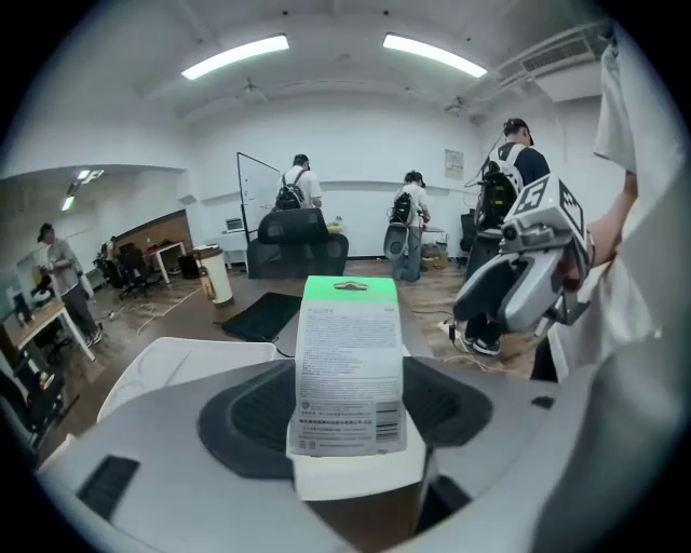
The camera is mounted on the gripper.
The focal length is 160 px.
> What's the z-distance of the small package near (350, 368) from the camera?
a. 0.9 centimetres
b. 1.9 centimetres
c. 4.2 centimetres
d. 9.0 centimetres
d. 9.0 centimetres
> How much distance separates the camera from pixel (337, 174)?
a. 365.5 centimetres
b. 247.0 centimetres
b. 247.0 centimetres
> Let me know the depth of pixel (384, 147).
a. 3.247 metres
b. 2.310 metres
b. 2.310 metres
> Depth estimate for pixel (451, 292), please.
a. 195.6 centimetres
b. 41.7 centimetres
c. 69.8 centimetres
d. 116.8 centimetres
a. 195.6 centimetres
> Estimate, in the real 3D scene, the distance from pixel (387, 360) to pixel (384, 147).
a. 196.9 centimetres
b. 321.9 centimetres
b. 321.9 centimetres
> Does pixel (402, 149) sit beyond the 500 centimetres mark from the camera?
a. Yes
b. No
b. No
